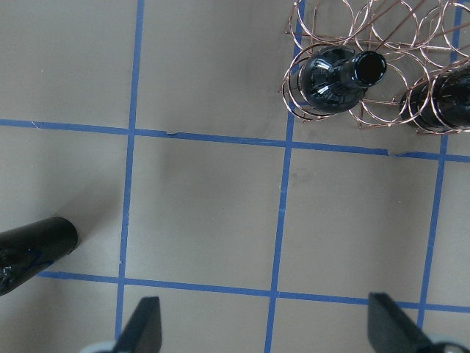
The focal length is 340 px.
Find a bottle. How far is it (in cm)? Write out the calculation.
Position in the image: (333, 80)
Edge pixels: (314, 54), (360, 100)
Size in pixels = √((360 - 314)² + (100 - 54)²) = 65 px
Actual size ≈ 6.9 cm
Depth = focal length · actual size / size in pixels = 340 · 6.9 / 65 = 36.1 cm
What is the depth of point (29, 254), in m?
0.420
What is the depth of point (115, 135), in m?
0.531
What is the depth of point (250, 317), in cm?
54.9
